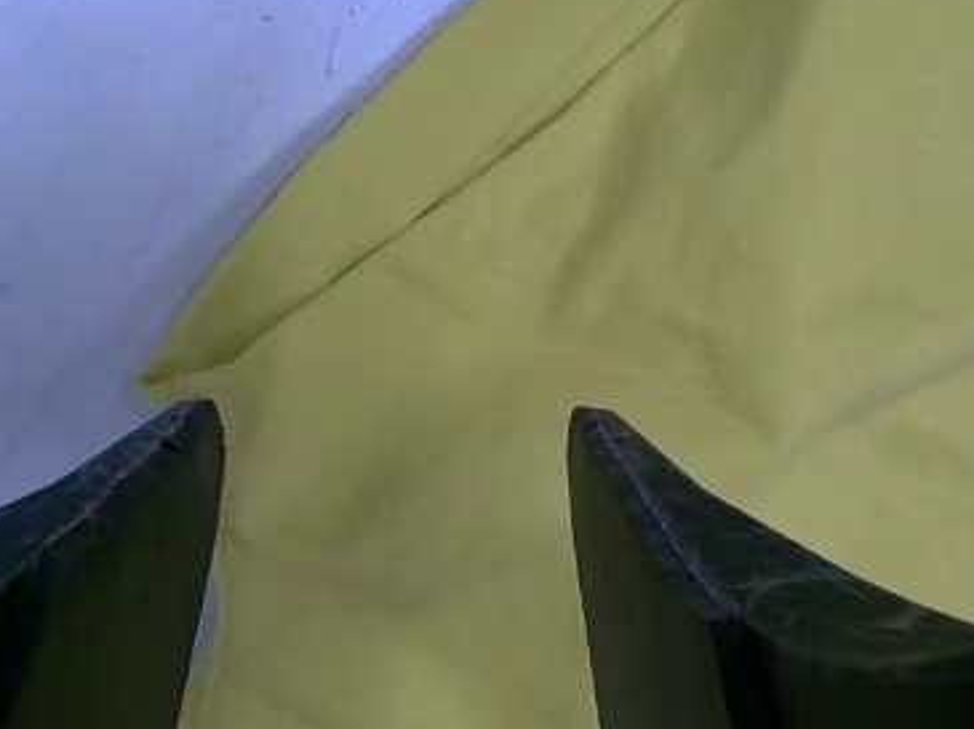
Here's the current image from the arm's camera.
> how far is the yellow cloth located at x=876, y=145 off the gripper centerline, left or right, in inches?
4.1in to the right.
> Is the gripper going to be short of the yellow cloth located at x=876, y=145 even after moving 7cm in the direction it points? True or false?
True.
